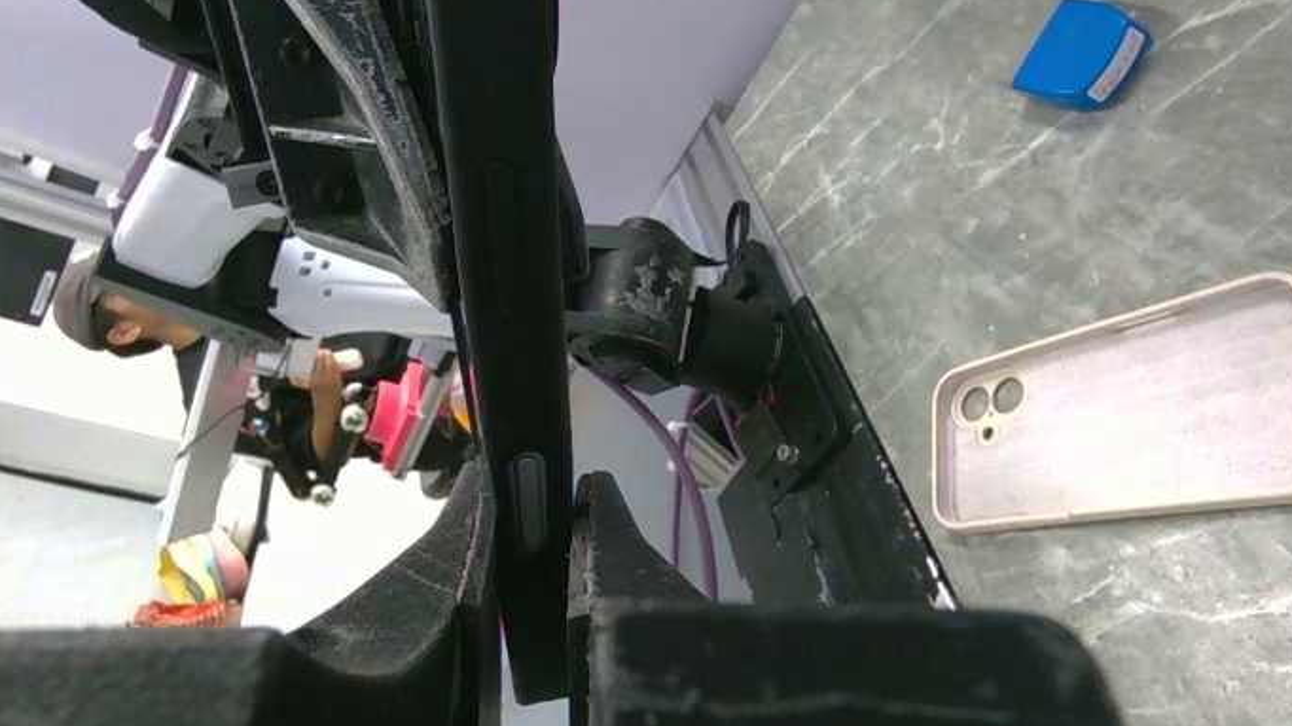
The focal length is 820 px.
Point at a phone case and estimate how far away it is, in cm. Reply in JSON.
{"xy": [1162, 412], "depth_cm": 29.6}
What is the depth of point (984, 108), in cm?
42.6
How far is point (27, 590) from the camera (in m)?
2.828
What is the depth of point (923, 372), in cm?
41.3
